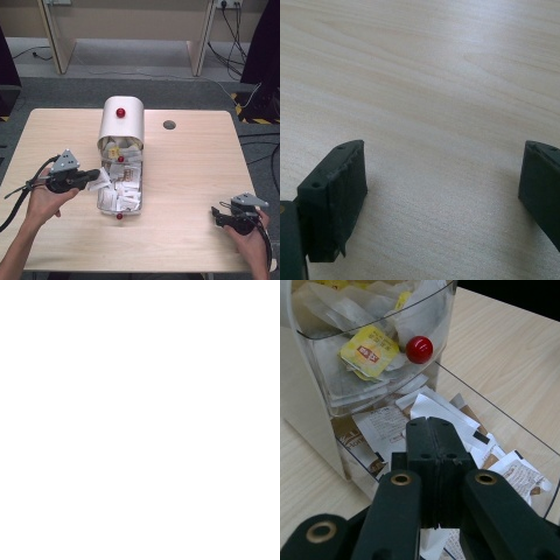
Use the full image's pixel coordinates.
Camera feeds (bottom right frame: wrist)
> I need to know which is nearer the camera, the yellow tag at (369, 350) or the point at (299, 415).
That would be the yellow tag at (369, 350).
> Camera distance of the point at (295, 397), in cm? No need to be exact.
19 cm or so.
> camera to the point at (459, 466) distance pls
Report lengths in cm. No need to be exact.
8 cm or so.
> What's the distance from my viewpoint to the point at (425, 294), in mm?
Maybe 167 mm.
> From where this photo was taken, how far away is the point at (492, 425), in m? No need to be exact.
Estimated at 0.24 m.
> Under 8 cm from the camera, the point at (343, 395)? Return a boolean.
False
